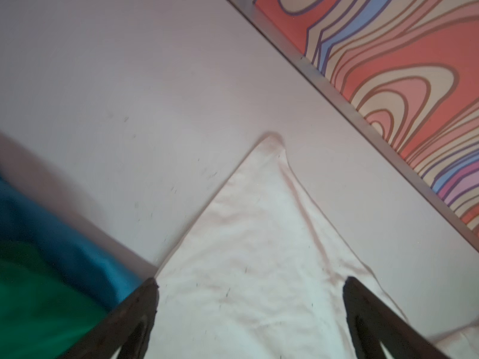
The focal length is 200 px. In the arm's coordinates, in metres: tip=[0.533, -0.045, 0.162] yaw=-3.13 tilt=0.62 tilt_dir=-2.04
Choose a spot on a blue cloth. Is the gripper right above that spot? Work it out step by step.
Blue cloth: pixel (18, 223)
Going straight down, the gripper lands at: (208, 233)
Error right in the image ≈ -0.162 m
Error up in the image ≈ 0.020 m
Image right, in the arm's axes = (cos(yaw), sin(yaw)) = (cos(-3.13), sin(-3.13)) = (-1.000, -0.012)
Image up, in the arm's axes = (-sin(yaw), cos(yaw)) = (0.012, -1.000)
Move = error right · image right + error up · image up = -0.162 · (-1.000, -0.012) + 0.020 · (0.012, -1.000) = (0.162, -0.018) m
Goal = tip + move = (0.533, -0.045) + (0.162, -0.018) = (0.695, -0.063) m
Length of the move = √(0.162² + (-0.018)²) = 0.163 m
Lined up (within 0.02 m)? 0.163 ≥ 0.02, so no
